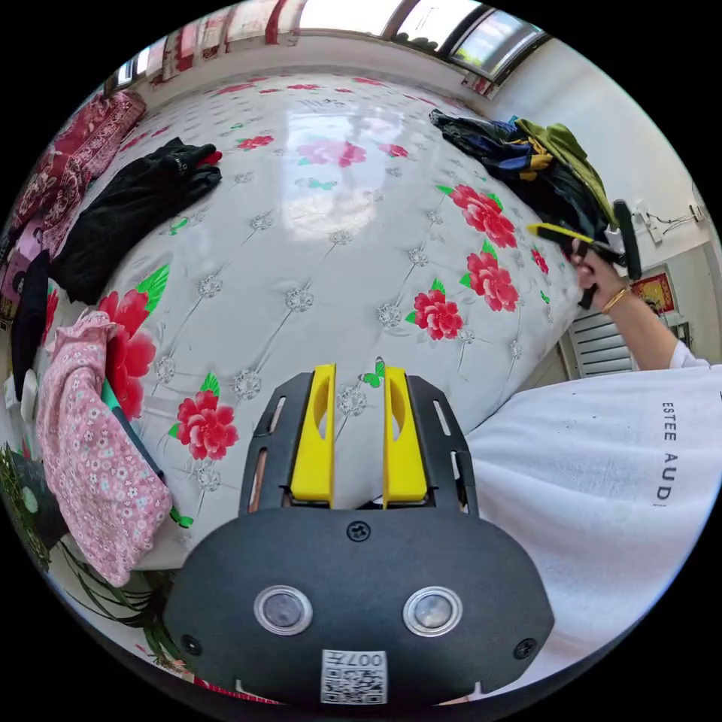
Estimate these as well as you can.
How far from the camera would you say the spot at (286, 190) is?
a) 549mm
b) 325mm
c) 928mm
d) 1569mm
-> b)
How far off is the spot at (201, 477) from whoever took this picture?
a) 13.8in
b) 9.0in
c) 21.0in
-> b)
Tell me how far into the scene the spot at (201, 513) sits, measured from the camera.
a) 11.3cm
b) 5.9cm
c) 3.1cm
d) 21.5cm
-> d)
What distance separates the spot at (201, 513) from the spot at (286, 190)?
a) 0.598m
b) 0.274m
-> a)
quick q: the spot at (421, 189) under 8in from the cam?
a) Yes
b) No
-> b)
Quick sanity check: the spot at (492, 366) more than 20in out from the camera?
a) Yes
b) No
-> b)
